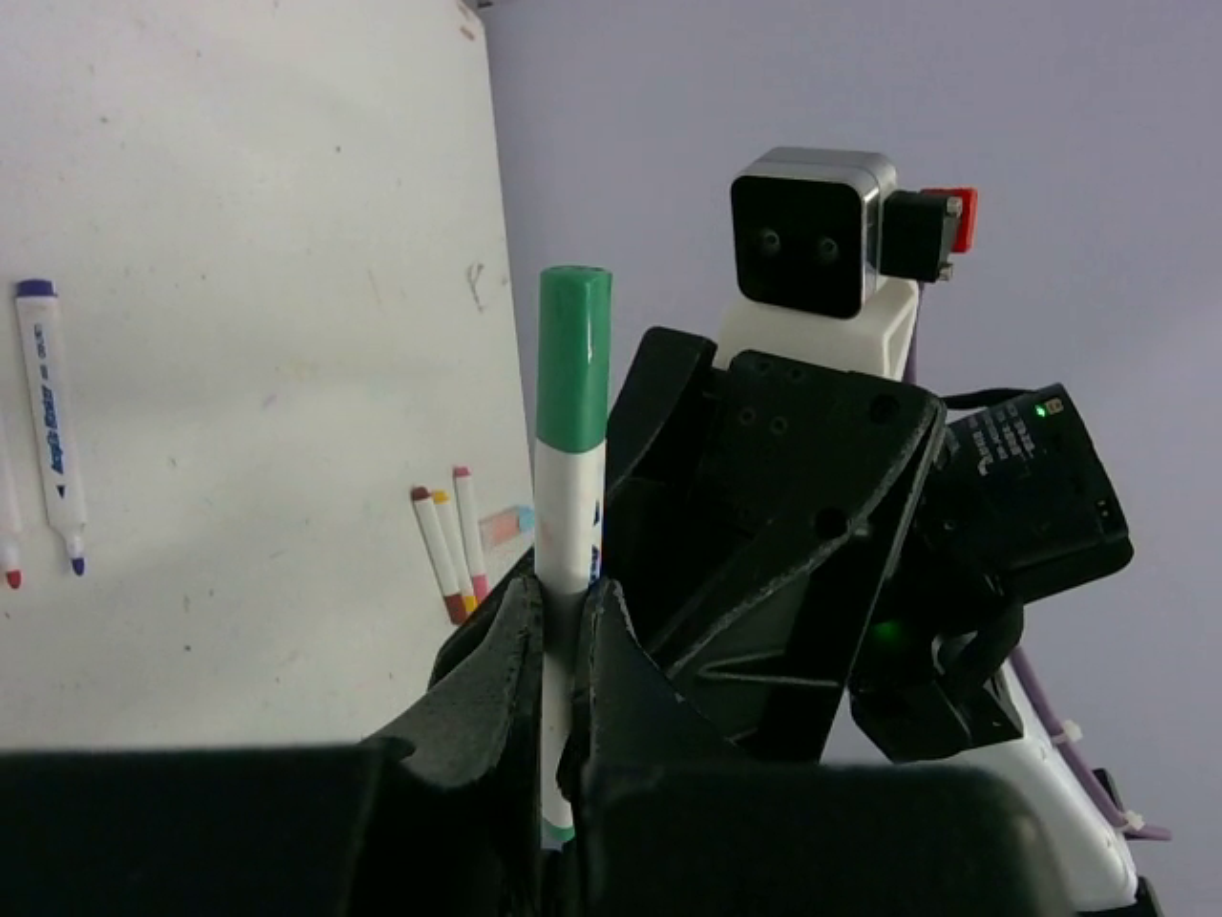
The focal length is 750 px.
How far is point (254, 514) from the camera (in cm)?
38.5
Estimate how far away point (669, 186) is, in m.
0.757
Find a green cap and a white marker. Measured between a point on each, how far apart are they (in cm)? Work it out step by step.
Green cap: at (575, 295), depth ≈ 12.1 cm
White marker: at (35, 295), depth ≈ 27.2 cm
Offset in the image plane ≈ 21.2 cm
Depth offset = 27.2 - 12.1 = 15.1 cm
Distance = √(offset in the image plane² + depth offset²) = √(21.2² + 15.1²) = 26.0 cm
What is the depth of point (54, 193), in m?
0.288
